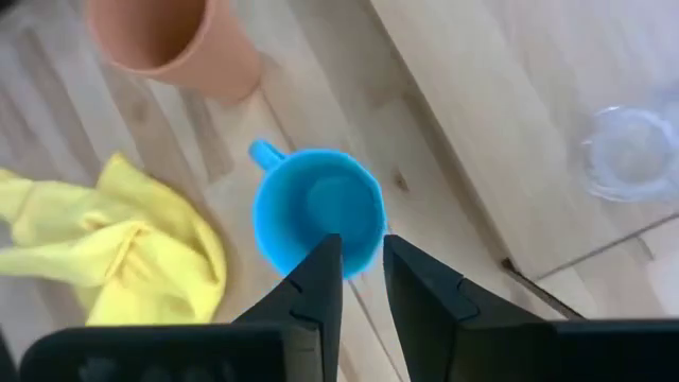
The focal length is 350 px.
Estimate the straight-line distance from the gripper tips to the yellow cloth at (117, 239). Around 28.2cm, I'd say.
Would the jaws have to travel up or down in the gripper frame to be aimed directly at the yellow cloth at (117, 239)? Move down.
